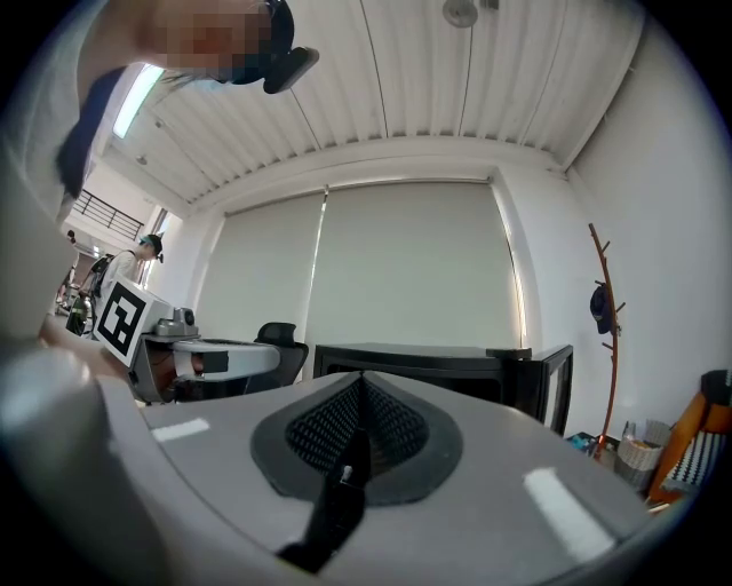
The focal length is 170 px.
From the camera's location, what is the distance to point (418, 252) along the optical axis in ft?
4.34

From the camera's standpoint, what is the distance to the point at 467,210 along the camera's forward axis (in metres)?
1.33

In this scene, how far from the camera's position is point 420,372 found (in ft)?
0.83

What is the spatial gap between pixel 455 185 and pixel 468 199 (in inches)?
7.73

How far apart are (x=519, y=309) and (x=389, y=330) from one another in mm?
1014

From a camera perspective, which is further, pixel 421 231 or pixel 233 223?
pixel 233 223

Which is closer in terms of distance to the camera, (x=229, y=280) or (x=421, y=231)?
(x=421, y=231)

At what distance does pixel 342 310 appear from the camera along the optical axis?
1316 millimetres

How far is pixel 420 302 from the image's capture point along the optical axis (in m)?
1.23

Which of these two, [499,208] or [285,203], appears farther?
[285,203]

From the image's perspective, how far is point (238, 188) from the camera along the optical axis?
1.75m

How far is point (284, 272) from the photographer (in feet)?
4.98

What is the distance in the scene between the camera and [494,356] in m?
0.22

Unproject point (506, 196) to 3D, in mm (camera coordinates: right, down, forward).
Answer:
(1222, -815, 1150)

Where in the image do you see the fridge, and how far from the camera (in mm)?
(458, 367), 235 mm

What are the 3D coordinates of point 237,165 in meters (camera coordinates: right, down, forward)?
(-1.577, -1.532, 1.556)

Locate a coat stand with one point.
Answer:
(614, 357)

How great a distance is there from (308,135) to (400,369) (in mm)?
2068

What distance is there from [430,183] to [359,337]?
1.55 metres
